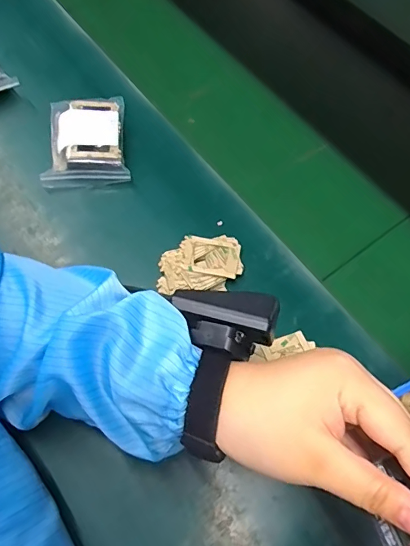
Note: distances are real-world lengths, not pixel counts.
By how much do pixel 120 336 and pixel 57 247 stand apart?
195mm

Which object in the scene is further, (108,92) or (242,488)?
(108,92)

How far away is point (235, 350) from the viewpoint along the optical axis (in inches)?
10.91

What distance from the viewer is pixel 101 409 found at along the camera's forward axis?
273 mm

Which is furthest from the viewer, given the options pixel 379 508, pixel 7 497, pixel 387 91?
pixel 387 91

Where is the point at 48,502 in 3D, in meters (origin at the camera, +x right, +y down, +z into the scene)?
(-0.102, 0.148, 0.280)

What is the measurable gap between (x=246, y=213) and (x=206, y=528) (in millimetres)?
279

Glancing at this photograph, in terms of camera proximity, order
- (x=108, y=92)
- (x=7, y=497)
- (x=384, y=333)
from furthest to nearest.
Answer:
(x=108, y=92)
(x=384, y=333)
(x=7, y=497)

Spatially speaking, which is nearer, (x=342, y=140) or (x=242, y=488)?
(x=242, y=488)

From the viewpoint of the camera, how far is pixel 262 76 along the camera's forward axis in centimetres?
85.1

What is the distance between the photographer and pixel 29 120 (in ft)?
1.535

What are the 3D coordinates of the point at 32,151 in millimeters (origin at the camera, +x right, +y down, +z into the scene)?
(-187, -132, 454)

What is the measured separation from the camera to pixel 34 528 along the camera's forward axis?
0.835 feet

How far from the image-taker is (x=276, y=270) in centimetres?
41.3

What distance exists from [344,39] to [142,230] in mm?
580

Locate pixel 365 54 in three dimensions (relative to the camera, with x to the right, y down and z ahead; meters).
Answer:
(0.276, -0.381, 0.747)

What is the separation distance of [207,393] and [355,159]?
614mm

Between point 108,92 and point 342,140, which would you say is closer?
point 108,92

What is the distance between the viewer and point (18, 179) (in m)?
0.447

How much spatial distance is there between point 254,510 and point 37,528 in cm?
16.1

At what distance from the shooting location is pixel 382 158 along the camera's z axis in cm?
74.8

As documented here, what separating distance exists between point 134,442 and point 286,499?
138mm

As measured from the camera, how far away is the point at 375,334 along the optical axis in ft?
1.391
